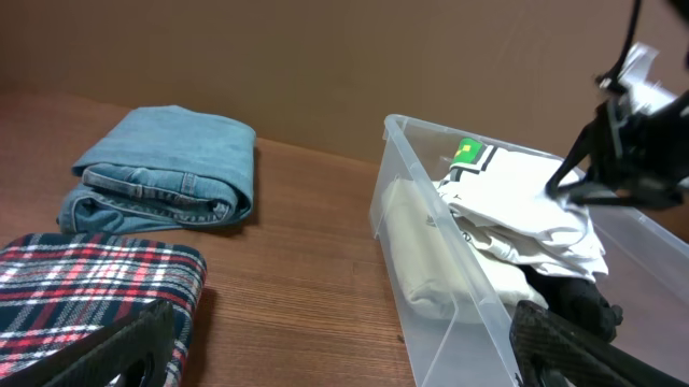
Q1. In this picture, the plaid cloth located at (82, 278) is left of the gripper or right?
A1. left

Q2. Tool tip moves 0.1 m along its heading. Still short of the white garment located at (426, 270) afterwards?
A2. yes

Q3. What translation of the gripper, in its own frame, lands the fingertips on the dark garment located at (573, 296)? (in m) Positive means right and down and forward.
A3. +0.202, +0.145, +0.167

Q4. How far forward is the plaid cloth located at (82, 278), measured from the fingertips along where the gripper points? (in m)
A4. 0.107

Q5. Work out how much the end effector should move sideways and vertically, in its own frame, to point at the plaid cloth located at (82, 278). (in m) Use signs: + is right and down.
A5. -0.172, +0.077

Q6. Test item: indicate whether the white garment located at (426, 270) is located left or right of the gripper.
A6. right

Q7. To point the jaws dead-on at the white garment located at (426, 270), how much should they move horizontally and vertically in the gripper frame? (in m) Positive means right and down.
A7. +0.067, +0.112

